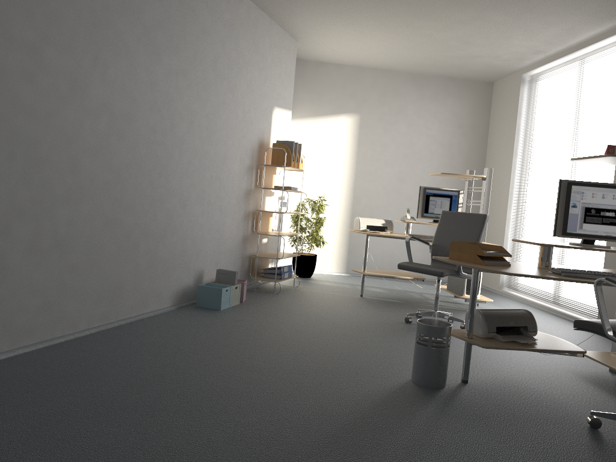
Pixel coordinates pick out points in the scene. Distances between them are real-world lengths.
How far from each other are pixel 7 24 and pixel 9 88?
13.2 inches

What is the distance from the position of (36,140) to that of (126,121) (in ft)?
2.65

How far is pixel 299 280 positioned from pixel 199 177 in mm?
2470

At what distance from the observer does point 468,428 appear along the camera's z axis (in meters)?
2.59

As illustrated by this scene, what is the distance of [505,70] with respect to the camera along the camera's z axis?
7161 mm

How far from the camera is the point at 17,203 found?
302cm

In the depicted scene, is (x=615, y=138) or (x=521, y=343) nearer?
(x=521, y=343)

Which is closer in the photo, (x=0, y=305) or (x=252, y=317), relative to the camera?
(x=0, y=305)

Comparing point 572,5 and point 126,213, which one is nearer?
point 126,213

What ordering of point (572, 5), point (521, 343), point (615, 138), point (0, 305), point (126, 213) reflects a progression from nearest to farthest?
point (0, 305) < point (521, 343) < point (126, 213) < point (572, 5) < point (615, 138)

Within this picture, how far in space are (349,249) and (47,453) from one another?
5980 millimetres

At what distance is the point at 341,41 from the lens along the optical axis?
648cm

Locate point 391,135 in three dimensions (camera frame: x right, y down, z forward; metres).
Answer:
(1.21, -1.39, 7.71)

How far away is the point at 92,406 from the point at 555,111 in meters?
6.17

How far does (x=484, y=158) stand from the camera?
791 centimetres

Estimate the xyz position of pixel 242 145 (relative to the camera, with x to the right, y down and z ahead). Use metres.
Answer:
(-0.68, -0.89, 5.55)

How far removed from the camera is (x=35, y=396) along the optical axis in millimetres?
2527

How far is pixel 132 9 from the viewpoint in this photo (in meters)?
3.76

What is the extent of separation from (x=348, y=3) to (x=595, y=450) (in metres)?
4.37

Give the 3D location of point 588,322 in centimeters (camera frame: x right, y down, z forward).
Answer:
(141, 46, 269)

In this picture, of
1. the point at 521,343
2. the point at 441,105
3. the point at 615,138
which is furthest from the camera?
the point at 441,105

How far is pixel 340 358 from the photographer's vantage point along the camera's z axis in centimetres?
357

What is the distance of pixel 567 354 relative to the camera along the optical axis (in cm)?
318
